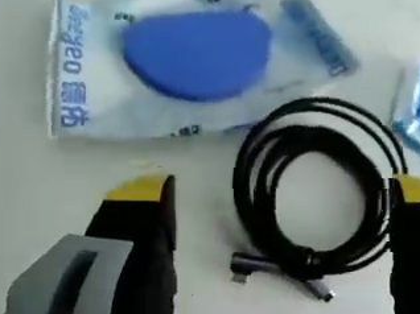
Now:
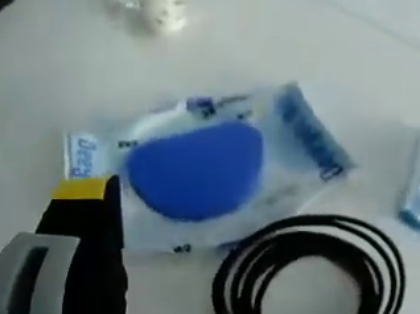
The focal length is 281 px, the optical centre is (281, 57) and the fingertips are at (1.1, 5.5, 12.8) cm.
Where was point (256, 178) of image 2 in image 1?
[264, 67]
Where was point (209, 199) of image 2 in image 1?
[213, 81]
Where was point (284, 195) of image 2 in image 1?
[293, 85]
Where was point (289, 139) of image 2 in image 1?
[297, 36]
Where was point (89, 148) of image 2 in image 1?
[80, 15]
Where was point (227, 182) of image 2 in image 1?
[233, 67]
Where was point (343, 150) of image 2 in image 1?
[350, 52]
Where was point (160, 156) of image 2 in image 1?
[160, 32]
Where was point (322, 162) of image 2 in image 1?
[330, 60]
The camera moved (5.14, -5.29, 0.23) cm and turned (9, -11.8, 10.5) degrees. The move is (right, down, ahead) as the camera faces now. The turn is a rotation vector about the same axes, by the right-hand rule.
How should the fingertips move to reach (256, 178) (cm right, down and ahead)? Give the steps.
In image 1: (264, 67)
Lens distortion: large, but it has little effect on this depth
Without the rotation = (264, 67) rotated by (-9, 11.8, -10.5) degrees = (329, 110)
Shift in x = 329 - 256 = 73 px
Pixels from centre = 329 - 281 = 48 px
Depth = (focal length · move right - pixels from centre · move ahead) / shift = (281 · 5.14 - 48 · 0.23) / 73 = (1444.34 - 11.04) / 73 = 1433.3 / 73 = 19.6 cm
Right of the camera ≈ -1.8 cm
Down from the camera ≈ 9.1 cm
From the fingertips = (right, down, depth) - fingertips = (-1.8, 9.1, 19.6) - (1.1, 5.5, 12.8) = (-2.9, 3.6, 6.8) cm
Between the fingers? no
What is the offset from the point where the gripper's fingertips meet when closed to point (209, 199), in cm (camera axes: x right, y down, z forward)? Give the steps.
In image 1: (213, 81)
Lens distortion: too large to triangulate
Depth ≈ 17.1 cm
Right of the camera ≈ -4.9 cm
Down from the camera ≈ 9.8 cm
From the fingertips = (right, down, depth) - fingertips = (-4.9, 9.8, 17.1) - (1.1, 5.5, 12.8) = (-6.0, 4.3, 4.3) cm
Between the fingers? no
